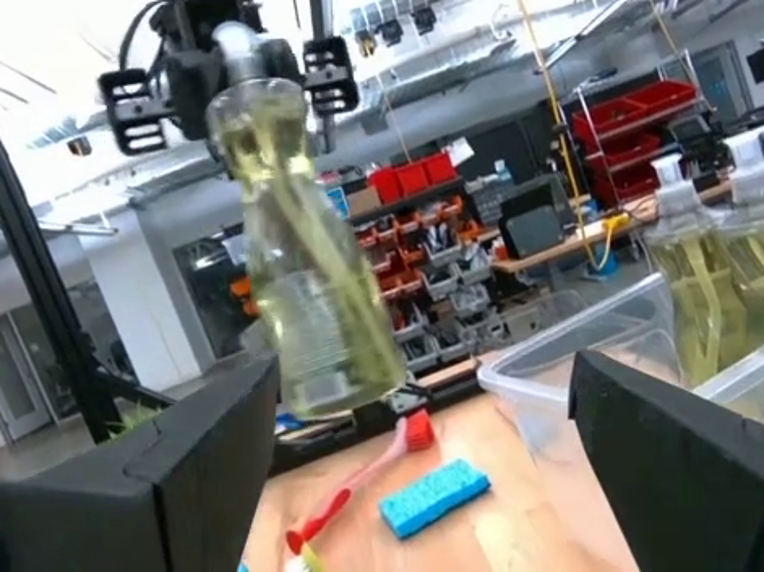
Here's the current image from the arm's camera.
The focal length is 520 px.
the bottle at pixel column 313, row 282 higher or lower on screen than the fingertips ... Higher
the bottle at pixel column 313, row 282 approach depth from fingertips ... 176 mm
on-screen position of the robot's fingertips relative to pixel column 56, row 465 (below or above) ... Above
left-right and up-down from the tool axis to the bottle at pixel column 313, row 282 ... Left 41 mm; down 46 mm
